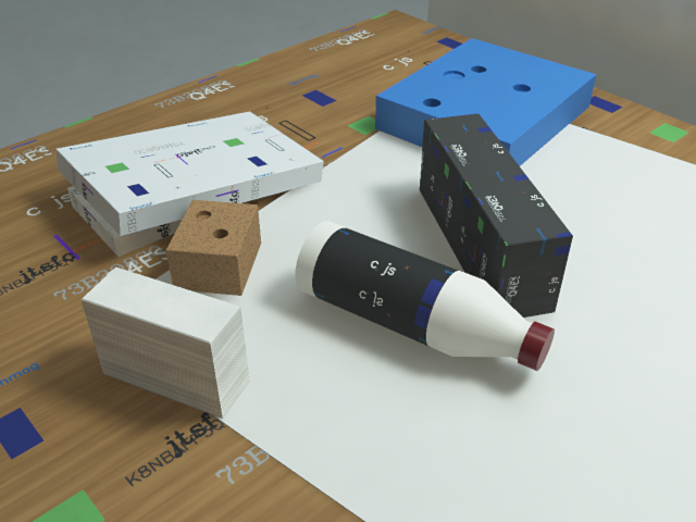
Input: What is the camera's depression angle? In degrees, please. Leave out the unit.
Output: 39
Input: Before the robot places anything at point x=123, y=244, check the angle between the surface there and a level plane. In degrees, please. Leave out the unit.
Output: 90
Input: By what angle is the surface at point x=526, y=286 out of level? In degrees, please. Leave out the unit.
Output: 90
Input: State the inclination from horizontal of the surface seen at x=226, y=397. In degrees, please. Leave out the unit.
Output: 90
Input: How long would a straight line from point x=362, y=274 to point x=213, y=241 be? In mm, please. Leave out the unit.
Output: 121
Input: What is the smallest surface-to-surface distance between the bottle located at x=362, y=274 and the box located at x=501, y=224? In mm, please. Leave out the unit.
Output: 6
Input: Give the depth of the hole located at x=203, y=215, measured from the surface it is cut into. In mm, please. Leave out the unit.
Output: 4
